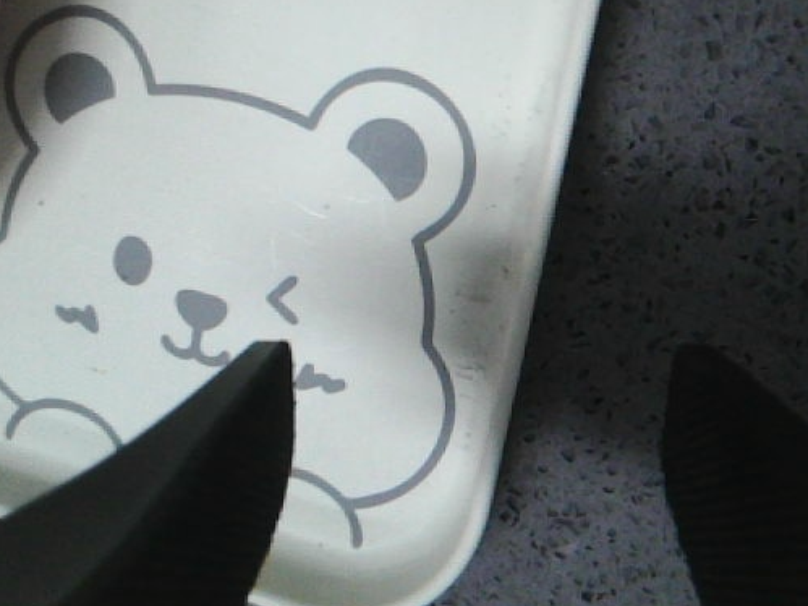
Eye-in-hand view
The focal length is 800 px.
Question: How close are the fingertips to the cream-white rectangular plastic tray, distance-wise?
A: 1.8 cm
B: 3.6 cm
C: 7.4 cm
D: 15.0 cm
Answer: C: 7.4 cm

